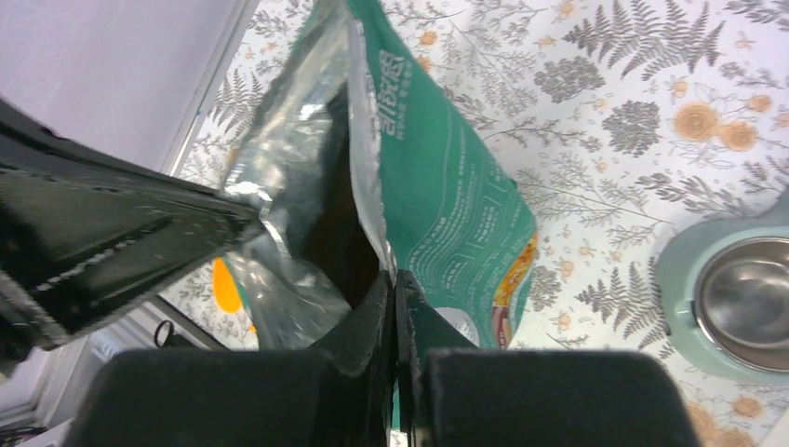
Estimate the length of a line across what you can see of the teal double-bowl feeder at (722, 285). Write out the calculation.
Real span ≈ 14.9 cm
Endpoints: (722, 221), (722, 376)
Span in pixels = 376 - 221 = 155 px
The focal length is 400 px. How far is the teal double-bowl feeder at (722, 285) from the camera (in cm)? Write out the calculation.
Depth = focal length × real span / span in pixels = 400 × 14.9 / 155 = 38.5 cm
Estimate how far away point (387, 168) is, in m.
0.174
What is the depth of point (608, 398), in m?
0.031
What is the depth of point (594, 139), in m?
0.452
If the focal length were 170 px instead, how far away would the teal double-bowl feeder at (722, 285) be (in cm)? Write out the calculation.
Depth = focal length × real span / span in pixels = 170 × 14.9 / 155 = 16.3 cm
